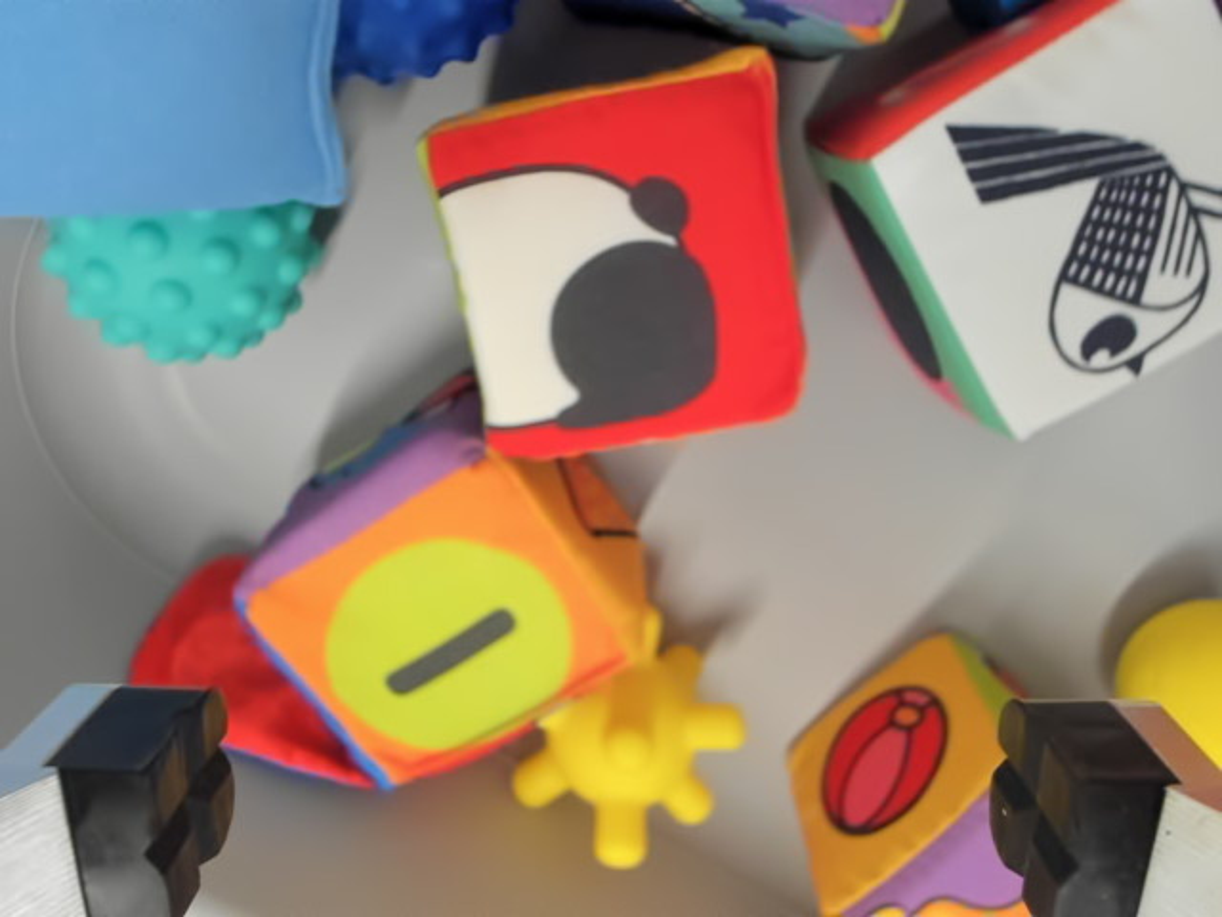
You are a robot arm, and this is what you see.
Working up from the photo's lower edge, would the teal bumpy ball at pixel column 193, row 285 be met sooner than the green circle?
no
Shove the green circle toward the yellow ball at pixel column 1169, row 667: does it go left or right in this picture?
right
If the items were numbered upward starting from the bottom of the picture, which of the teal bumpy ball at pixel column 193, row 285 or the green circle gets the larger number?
the teal bumpy ball
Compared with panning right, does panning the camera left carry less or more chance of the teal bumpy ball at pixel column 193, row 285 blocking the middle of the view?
more
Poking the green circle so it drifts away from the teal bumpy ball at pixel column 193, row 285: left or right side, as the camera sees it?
left
